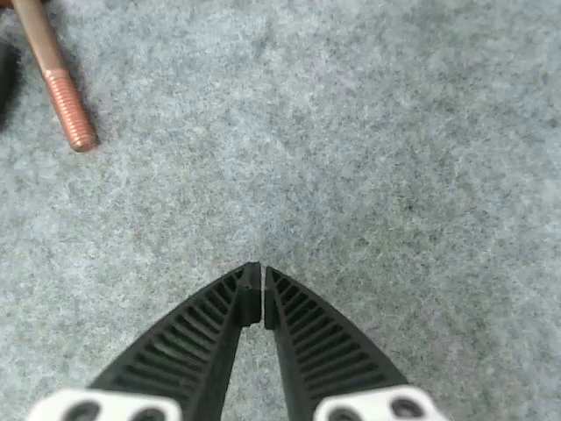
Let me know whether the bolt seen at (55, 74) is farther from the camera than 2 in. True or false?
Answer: True
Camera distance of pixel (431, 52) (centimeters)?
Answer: Roughly 14.4 cm.
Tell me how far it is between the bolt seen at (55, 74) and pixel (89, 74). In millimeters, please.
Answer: It's about 12 mm.
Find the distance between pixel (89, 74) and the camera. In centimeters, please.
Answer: Its depth is about 15.3 cm.
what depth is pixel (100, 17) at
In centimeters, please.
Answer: It's roughly 15.5 cm from the lens.
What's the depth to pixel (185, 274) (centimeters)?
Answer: 14.2 cm from the camera.
